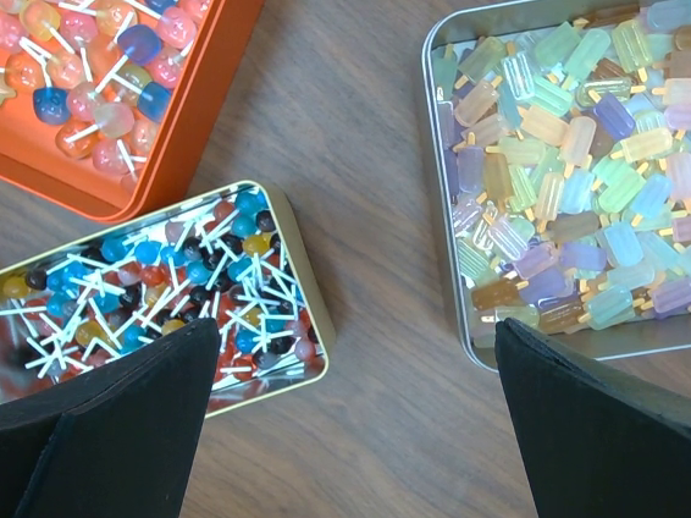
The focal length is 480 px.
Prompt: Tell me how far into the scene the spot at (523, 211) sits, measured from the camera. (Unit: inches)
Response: It's 11.1 inches away.

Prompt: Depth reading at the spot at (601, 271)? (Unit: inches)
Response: 11.2 inches from the camera.

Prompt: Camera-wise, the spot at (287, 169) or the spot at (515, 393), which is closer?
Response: The spot at (515, 393) is closest.

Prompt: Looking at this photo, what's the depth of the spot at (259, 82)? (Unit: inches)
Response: It's roughly 11.6 inches from the lens.

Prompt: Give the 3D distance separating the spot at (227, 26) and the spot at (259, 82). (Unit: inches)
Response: Around 1.7 inches.

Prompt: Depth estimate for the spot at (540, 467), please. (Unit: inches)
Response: Around 4.3 inches.

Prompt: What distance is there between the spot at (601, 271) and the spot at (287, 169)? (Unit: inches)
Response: Estimated: 7.9 inches.

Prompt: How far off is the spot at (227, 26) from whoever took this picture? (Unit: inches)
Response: Maybe 10.1 inches.

